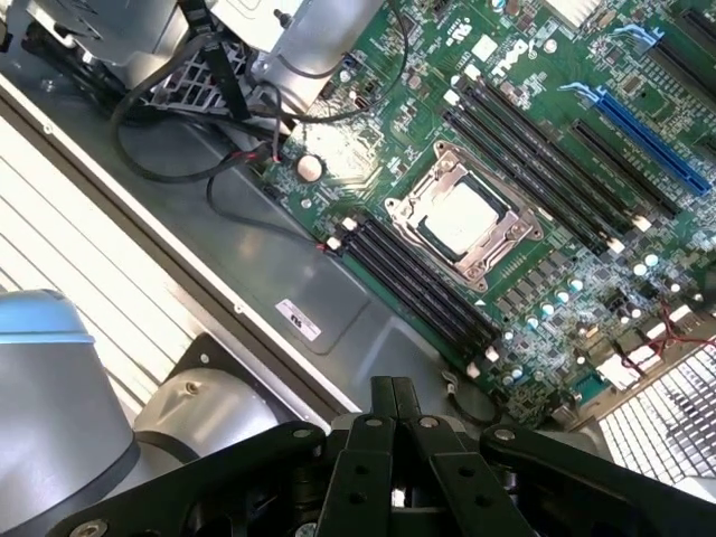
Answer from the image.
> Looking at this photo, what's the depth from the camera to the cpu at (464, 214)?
I'd say 32.0 cm.
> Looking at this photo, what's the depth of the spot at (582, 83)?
I'd say 28.3 cm.
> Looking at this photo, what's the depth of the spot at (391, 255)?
I'd say 34.9 cm.
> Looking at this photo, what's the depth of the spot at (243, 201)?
I'd say 32.8 cm.
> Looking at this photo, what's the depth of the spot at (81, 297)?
I'd say 48.3 cm.
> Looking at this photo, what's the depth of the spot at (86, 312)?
I'd say 48.7 cm.
